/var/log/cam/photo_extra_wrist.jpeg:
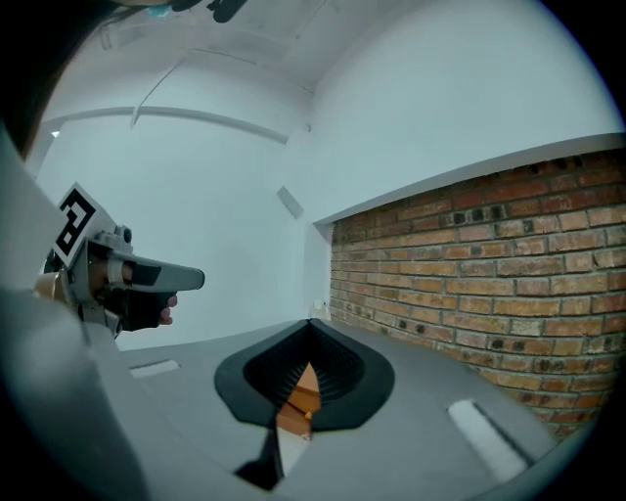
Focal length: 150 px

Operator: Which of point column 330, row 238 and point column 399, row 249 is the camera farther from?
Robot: That would be point column 330, row 238.
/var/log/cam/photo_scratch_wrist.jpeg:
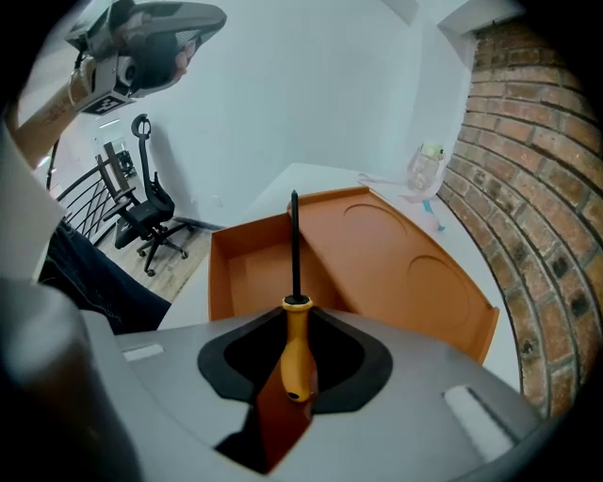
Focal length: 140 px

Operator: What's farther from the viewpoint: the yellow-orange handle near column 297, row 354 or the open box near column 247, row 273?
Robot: That would be the open box.
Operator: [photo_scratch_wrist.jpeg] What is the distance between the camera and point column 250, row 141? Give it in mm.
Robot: I'd say 637 millimeters.
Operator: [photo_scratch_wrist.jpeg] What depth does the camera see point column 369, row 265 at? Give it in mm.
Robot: Roughly 120 millimeters.
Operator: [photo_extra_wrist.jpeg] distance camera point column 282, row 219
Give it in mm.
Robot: 993 millimeters, roughly.
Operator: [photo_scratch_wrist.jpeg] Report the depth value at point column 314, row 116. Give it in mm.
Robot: About 501 millimeters.
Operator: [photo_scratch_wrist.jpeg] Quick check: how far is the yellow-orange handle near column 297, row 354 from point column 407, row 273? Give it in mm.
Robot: I get 120 millimeters.
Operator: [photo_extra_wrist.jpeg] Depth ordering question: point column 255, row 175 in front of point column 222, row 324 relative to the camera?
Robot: No
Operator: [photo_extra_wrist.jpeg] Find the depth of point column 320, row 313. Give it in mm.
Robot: Roughly 806 millimeters from the viewpoint.
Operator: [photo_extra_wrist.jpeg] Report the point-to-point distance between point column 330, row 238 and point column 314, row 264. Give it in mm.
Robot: Estimated: 217 millimeters.
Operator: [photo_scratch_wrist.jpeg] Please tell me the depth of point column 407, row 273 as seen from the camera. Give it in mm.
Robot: Estimated at 111 millimeters.
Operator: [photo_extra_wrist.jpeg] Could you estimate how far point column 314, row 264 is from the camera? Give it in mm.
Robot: The depth is 943 millimeters.
